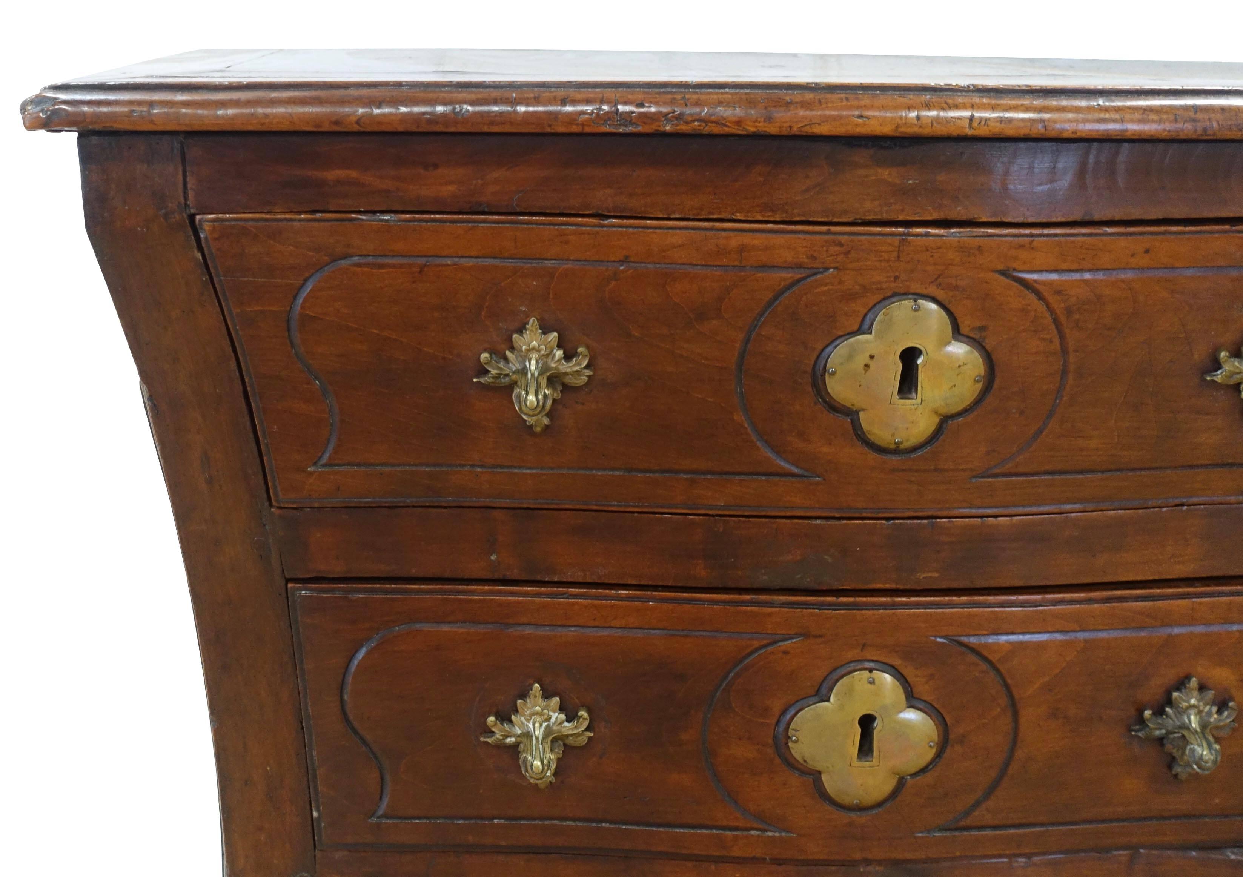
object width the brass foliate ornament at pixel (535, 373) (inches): 2.7
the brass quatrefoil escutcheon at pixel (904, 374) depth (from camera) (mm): 1059
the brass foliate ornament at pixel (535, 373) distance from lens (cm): 103.9
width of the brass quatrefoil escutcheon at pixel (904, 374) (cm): 9.9
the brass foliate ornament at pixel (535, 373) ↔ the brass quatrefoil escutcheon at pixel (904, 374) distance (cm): 22.5
